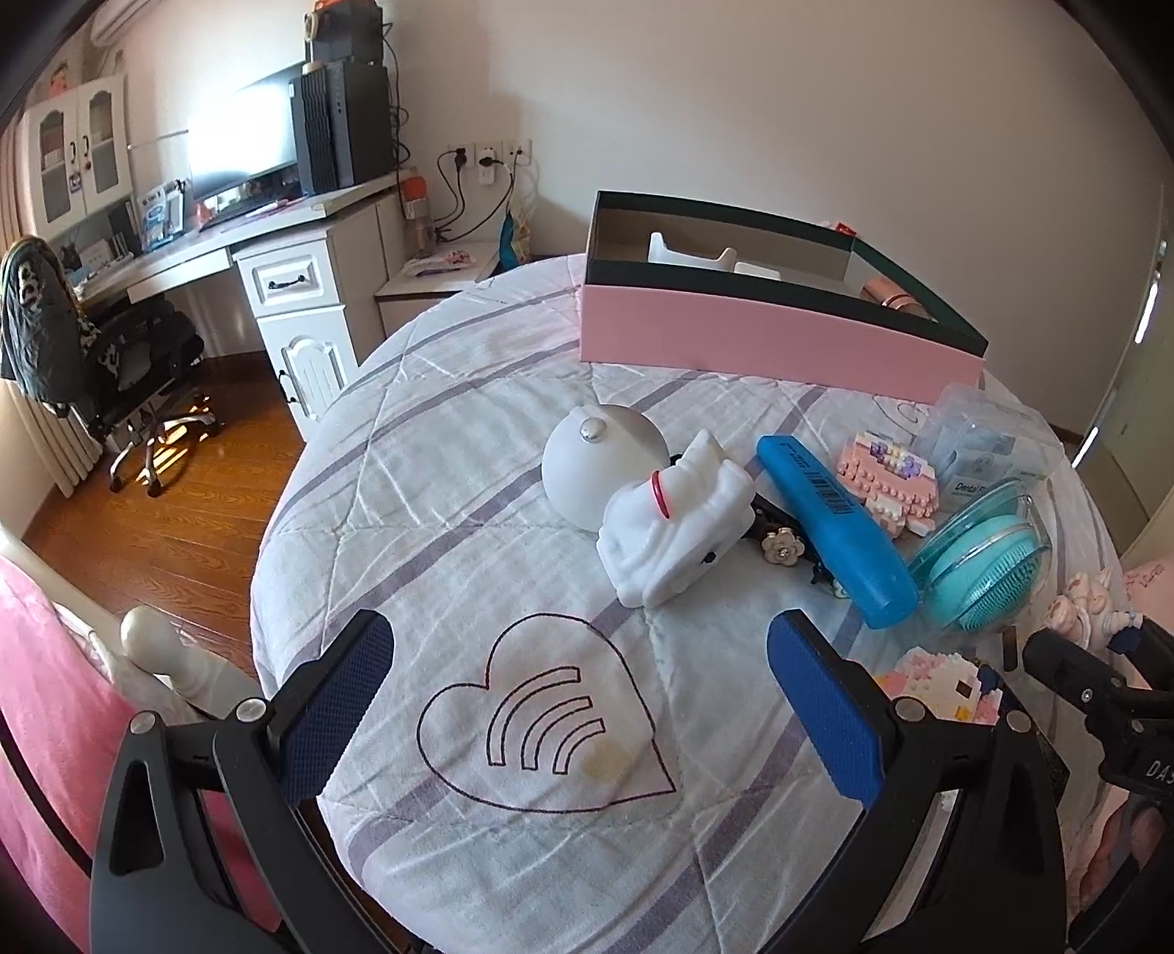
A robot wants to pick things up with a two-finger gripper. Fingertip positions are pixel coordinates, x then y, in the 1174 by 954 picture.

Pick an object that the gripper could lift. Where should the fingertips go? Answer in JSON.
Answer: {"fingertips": [[600, 617], [765, 516]]}

